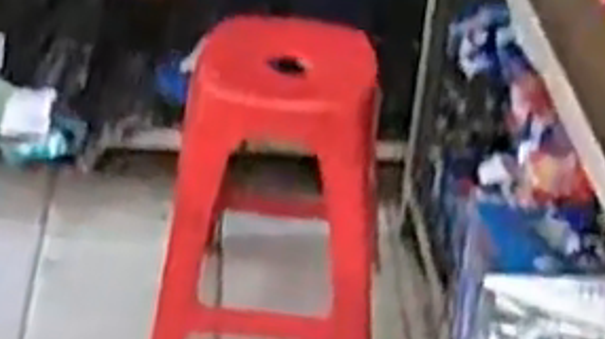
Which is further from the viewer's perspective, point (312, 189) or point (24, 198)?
point (24, 198)

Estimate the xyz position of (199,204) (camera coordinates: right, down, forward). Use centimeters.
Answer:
(-14.1, 4.8, 176.4)

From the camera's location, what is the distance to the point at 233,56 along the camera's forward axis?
1.714 meters

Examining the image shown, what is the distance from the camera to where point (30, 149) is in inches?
78.93

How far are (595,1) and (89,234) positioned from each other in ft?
3.143

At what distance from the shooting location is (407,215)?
2.051 m

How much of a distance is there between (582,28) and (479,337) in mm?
394

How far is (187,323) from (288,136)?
33.0 cm

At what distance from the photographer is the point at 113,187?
215.0 cm

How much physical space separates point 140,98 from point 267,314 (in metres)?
0.459

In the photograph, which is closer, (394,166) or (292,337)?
(292,337)

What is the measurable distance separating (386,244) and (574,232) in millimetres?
651

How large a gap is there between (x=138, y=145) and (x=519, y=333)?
89.2 centimetres

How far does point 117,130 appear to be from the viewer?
207.6cm

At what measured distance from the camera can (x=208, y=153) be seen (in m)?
1.741

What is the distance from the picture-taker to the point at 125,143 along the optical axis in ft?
6.824

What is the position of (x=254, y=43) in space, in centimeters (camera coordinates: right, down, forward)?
(-6.4, -16.9, 170.3)

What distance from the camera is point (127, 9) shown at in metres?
2.328

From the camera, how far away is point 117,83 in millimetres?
2129

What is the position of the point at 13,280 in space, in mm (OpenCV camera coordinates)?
(-445, 171, 1989)
